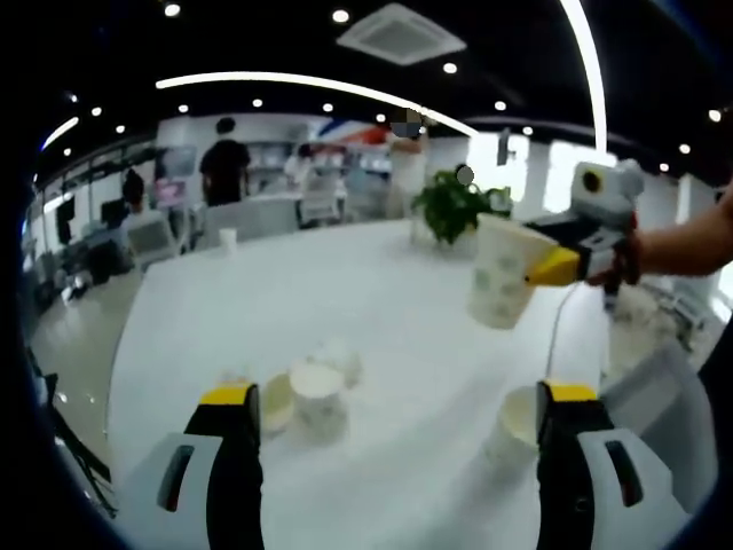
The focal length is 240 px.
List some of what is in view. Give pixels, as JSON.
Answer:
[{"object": "potted plant", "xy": [450, 209]}, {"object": "white table", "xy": [344, 288]}, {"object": "small cup", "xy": [228, 240]}]

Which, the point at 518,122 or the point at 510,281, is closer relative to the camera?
the point at 510,281

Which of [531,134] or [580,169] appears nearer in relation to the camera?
[580,169]

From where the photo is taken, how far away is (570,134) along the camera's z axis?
369.3cm

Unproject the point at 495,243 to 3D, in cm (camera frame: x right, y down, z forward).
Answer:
(8.2, -3.0, 17.8)

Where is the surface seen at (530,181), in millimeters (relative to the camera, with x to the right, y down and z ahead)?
(3364, -2400, 4826)

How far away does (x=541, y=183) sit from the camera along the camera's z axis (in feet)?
15.257

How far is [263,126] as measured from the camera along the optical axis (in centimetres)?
447.7

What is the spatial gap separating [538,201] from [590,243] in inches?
236.11

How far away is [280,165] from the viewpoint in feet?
16.956

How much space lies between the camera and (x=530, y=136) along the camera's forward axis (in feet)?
14.531

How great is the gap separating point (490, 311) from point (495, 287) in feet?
0.078

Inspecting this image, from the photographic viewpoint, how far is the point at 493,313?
0.201 meters

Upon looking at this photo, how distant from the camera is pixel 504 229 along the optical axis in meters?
0.170

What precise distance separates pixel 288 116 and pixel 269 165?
4.547ft

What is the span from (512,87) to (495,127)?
2.120m

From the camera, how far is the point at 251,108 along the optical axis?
3.976 meters

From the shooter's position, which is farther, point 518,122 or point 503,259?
point 518,122
